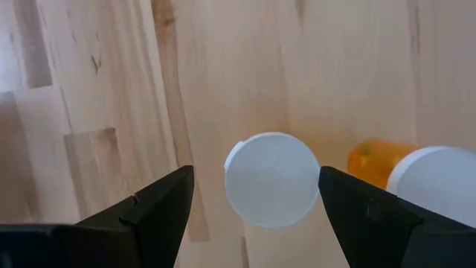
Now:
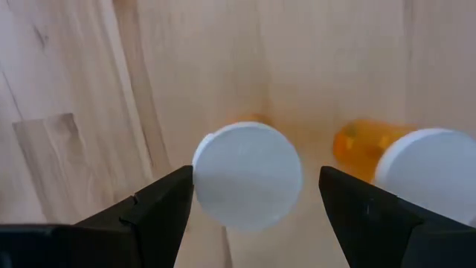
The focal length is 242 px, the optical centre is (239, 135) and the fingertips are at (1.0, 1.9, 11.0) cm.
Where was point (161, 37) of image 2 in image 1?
[195, 65]
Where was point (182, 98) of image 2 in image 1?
[210, 117]
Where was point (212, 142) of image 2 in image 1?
[242, 148]
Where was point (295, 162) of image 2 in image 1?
[315, 170]
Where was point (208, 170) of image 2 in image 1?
[239, 175]
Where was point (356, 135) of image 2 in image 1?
[370, 154]
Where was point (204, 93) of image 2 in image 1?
[230, 113]
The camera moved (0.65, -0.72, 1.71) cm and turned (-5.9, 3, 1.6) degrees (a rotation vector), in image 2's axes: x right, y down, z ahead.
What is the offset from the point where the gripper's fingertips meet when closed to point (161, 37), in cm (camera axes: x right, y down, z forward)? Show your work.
Same point in image 1: (195, 65)
Lens distortion: small
With the camera's turn undone = (195, 65) rotated by (5.9, -3, -1.6) degrees = (178, 38)
Parallax in x = 178 - 161 = 17 px
Pixels from centre = 178 - 239 = -61 px
Depth = (focal length * move right - pixels from centre * move ahead) / parallax = (242 * 0.65 - (-61) * 1.71) / 17 = (157.3 - (-104.31)) / 17 = 261.61 / 17 = 15.4 cm
Right of the camera = (x - centre x) * depth / focal length = (161 - 239) * 15.4 / 242 = -5.0 cm
Down from the camera = (y - centre y) * depth / focal length = (37 - 135) * 15.4 / 242 = -6.2 cm
From the fingertips = (right, down, depth) - fingertips = (-5.0, -6.2, 15.4) - (1.0, 1.9, 11.0) = (-6.0, -8.1, 4.4) cm
Would closing now pinch that exact spot? no
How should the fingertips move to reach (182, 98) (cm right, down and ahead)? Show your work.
Same point in image 1: (210, 117)
Lens distortion: small
With the camera's turn undone = (210, 117) rotated by (5.9, -3, -1.6) degrees = (196, 92)
Parallax in x = 196 - 182 = 14 px
Pixels from centre = 196 - 239 = -43 px
Depth = (focal length * move right - pixels from centre * move ahead) / parallax = (242 * 0.65 - (-43) * 1.71) / 14 = (157.3 - (-73.53)) / 14 = 230.83 / 14 = 16.5 cm
Right of the camera = (x - centre x) * depth / focal length = (182 - 239) * 16.5 / 242 = -3.9 cm
Down from the camera = (y - centre y) * depth / focal length = (98 - 135) * 16.5 / 242 = -2.5 cm
From the fingertips = (right, down, depth) - fingertips = (-3.9, -2.5, 16.5) - (1.0, 1.9, 11.0) = (-4.9, -4.4, 5.5) cm
Would closing now pinch that exact spot? no
